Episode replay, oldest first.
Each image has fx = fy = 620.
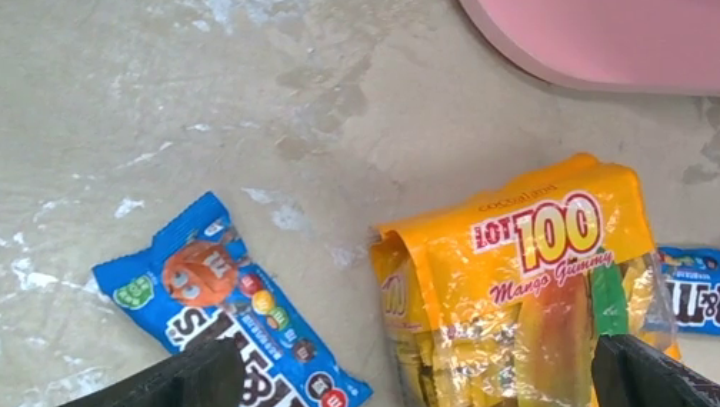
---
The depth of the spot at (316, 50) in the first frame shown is 0.34 m.
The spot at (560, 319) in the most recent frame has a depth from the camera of 0.27 m.
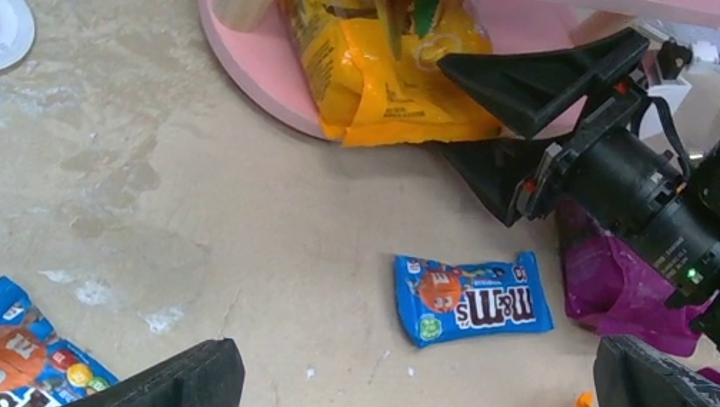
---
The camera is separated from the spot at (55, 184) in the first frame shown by 0.30 m.
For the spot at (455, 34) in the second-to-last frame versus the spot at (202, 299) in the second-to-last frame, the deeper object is the spot at (455, 34) in the second-to-last frame.
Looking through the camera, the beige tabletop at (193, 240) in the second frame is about 0.37 m away.
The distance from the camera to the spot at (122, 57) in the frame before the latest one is 0.32 m.
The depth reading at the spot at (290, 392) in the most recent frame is 0.36 m.
